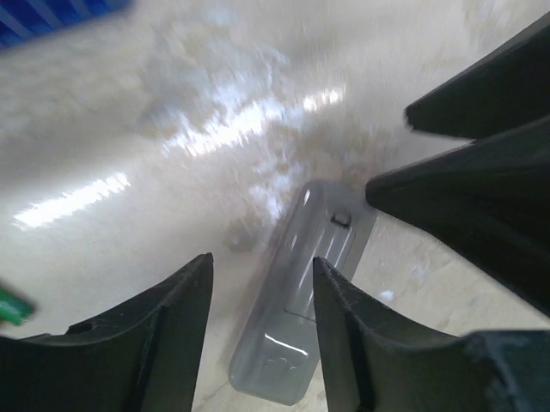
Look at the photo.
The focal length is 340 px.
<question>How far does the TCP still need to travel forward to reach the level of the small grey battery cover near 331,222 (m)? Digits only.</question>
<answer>0.039</answer>
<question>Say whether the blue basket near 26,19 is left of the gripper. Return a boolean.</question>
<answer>true</answer>
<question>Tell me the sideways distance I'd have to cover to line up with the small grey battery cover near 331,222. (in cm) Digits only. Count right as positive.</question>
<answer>+3.7</answer>
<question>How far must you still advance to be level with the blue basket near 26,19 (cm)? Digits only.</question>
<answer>8.7</answer>
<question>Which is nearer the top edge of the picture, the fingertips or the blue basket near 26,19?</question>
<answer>the blue basket near 26,19</answer>
